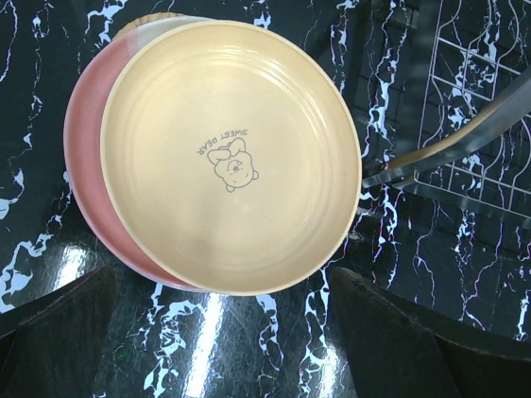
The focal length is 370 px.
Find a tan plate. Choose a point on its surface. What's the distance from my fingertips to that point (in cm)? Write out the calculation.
Where the fingertips would meet: at (225, 278), depth ≈ 14.9 cm
Tan plate: at (231, 161), depth ≈ 28.6 cm
Ahead = object depth − fingertip depth = 28.6 − 14.9 = 13.7 cm
Right of the fingertips ≈ 0.3 cm
Down from the fingertips ≈ -7.3 cm
Straight-line distance = √(ahead² + right² + down²) = √(13.7² + 0.3² + (-7.3)²) = 15.5 cm
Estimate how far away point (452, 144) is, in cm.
25.0
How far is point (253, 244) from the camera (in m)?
0.286
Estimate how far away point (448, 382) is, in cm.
7.2
